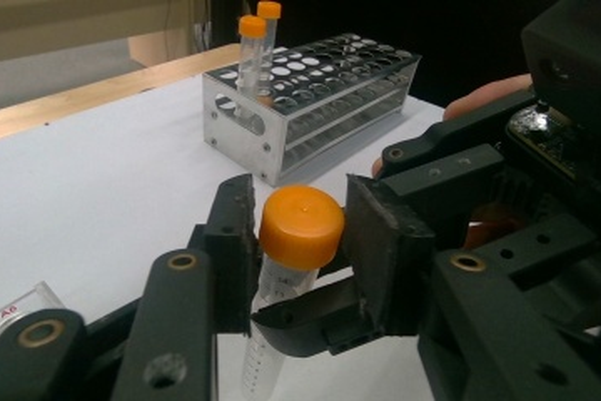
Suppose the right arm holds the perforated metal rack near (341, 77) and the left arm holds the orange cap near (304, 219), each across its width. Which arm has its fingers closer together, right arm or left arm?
left arm
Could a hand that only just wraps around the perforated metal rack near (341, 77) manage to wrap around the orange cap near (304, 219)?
yes
